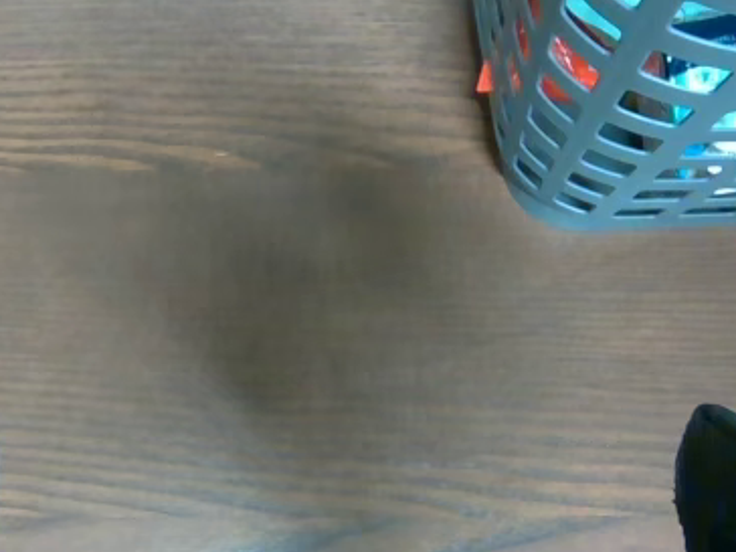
* **fingertips to the basket seen at x=712, y=53:** Right 11 cm, up 3 cm and forward 11 cm
